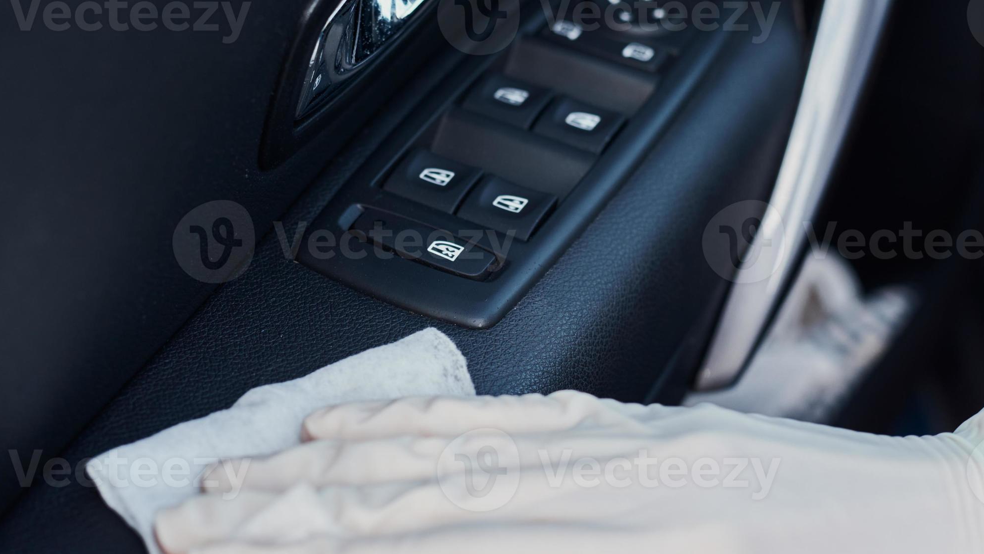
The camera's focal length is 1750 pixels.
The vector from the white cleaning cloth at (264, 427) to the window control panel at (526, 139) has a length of 12.8 centimeters.
